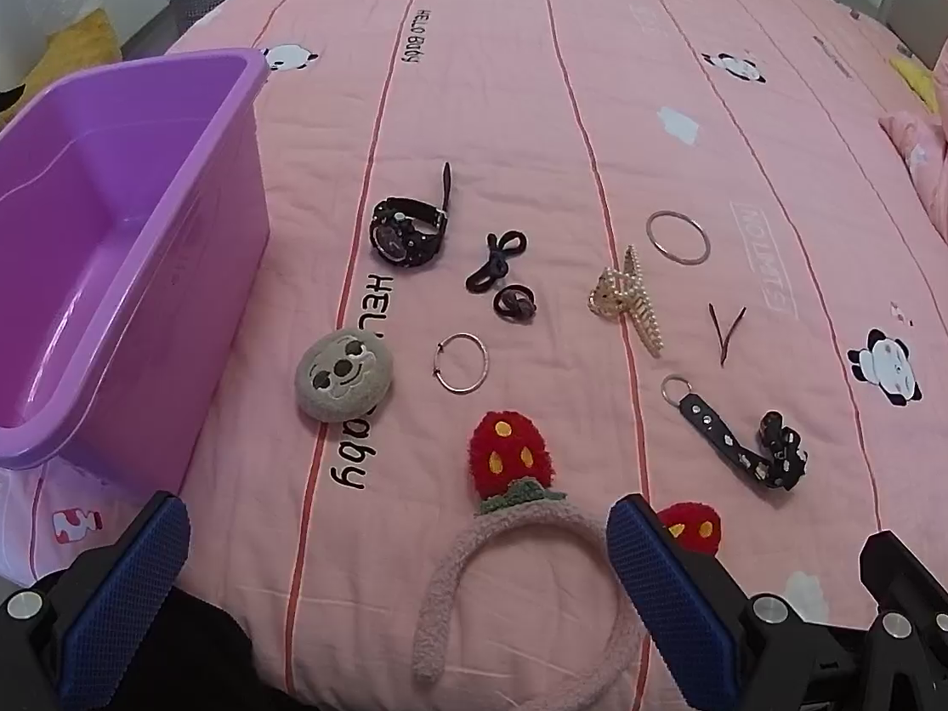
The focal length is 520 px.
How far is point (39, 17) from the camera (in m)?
1.143
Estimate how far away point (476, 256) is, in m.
0.475
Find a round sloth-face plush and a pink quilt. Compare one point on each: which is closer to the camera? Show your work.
Round sloth-face plush: at (344, 374), depth ≈ 37.5 cm
Pink quilt: at (590, 82), depth ≈ 62.8 cm
Comparison: 37.5 < 62.8
Closer to the camera: round sloth-face plush
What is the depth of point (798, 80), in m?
0.661
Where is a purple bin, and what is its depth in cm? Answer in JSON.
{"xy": [65, 305], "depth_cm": 45.4}
